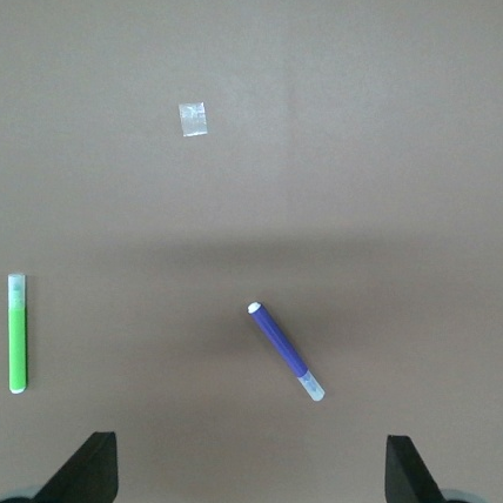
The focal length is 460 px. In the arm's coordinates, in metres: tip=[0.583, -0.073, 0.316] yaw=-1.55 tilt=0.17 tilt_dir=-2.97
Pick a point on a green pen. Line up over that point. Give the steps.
Green pen: pixel (17, 334)
Spot straight below the gripper: (263, 252)
Gap right in the picture ≈ -0.266 m
Gap up in the picture ≈ -0.077 m
Picture right, in the arm's axes = (cos(yaw), sin(yaw)) = (cos(-1.55), sin(-1.55)) = (0.021, -1.000)
Picture up, in the arm's axes = (-sin(yaw), cos(yaw)) = (1.000, 0.021)
Move = gap right × picture right + gap up × picture up = -0.266 × (0.021, -1.000) + (-0.077) × (1.000, 0.021) = (-0.083, 0.264) m
Goal = tip + move = (0.583, -0.073) + (-0.083, 0.264) = (0.500, 0.191) m
Distance to move = √((-0.083)² + 0.264²) = 0.277 m
Lined up to begin with (within 0.02 m)? 0.277 ≥ 0.02, so no
